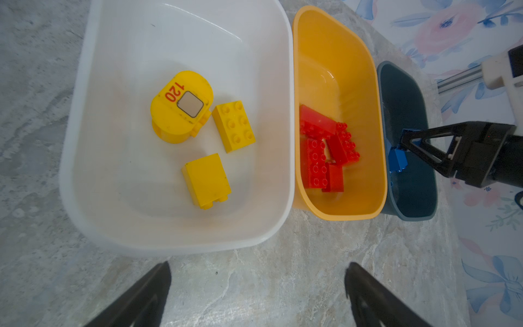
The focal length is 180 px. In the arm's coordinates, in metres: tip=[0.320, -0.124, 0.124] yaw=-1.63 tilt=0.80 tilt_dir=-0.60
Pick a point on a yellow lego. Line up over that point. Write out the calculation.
Yellow lego: pixel (204, 173)
Spot straight below the gripper: (225, 253)
Gap right in the image ≈ -0.012 m
Gap up in the image ≈ 0.059 m
Image right, in the arm's axes = (cos(yaw), sin(yaw)) = (cos(-1.63), sin(-1.63)) = (-0.059, -0.998)
Image up, in the arm's axes = (-sin(yaw), cos(yaw)) = (0.998, -0.059)
Move = gap right × image right + gap up × image up = -0.012 × (-0.059, -0.998) + 0.059 × (0.998, -0.059) = (0.060, 0.008) m
Goal = tip + move = (0.320, -0.124) + (0.060, 0.008) = (0.380, -0.116) m
Distance to move = √(0.060² + 0.008²) = 0.061 m
Lined up already (within 0.02 m)? 0.061 ≥ 0.02, so no
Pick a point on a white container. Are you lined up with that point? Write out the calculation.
White container: pixel (126, 198)
Spot straight below the gripper: (225, 253)
Gap right in the image ≈ -0.071 m
Gap up in the image ≈ 0.038 m
Image right, in the arm's axes = (cos(yaw), sin(yaw)) = (cos(-1.63), sin(-1.63)) = (-0.059, -0.998)
Image up, in the arm's axes = (-sin(yaw), cos(yaw)) = (0.998, -0.059)
Move = gap right × image right + gap up × image up = -0.071 × (-0.059, -0.998) + 0.038 × (0.998, -0.059) = (0.042, 0.069) m
Goal = tip + move = (0.320, -0.124) + (0.042, 0.069) = (0.362, -0.055) m
Distance to move = √(0.042² + 0.069²) = 0.081 m
Lined up (within 0.02 m)? 0.081 ≥ 0.02, so no
